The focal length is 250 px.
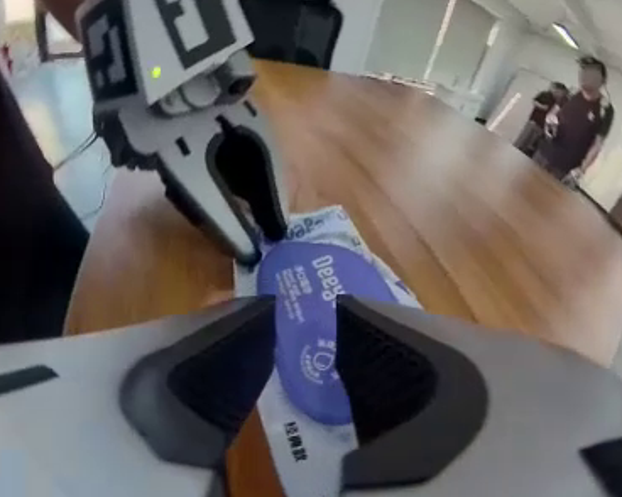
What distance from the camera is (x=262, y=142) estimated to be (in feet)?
0.59

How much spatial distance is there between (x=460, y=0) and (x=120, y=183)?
590.6 cm

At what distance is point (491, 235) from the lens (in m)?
0.31

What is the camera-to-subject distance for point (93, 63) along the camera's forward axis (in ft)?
0.27

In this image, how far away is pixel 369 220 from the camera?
272 millimetres

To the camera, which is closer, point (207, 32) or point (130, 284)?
point (207, 32)

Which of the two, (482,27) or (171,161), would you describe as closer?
(171,161)

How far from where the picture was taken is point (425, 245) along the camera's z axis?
10.50 inches

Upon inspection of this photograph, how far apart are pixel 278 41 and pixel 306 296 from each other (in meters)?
0.92

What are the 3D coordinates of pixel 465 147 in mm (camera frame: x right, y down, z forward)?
(369, -215, 518)

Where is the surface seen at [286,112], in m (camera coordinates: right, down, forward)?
(-0.044, -0.243, 0.413)

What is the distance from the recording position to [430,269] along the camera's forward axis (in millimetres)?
247

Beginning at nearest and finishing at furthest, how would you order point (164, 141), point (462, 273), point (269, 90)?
point (164, 141) → point (462, 273) → point (269, 90)

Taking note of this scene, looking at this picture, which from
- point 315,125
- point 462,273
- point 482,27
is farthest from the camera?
point 482,27

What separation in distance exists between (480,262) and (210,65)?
31.9 cm

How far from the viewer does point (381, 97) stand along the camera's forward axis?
0.63 m

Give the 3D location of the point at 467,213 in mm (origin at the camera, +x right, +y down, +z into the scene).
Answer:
(217, -38, 327)

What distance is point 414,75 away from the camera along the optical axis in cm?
409.9

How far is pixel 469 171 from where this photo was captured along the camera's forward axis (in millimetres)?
425

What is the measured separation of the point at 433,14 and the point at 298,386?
5.55m

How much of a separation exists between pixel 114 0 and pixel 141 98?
5.1cm

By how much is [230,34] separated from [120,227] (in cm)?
17.7

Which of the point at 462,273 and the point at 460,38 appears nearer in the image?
the point at 462,273
